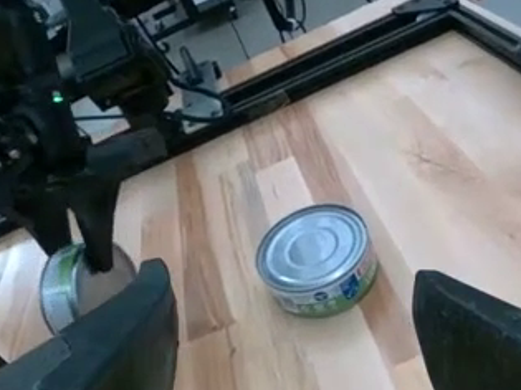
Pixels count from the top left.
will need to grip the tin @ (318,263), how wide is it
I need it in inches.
3.1 inches
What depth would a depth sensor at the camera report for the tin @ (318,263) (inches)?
14.9 inches
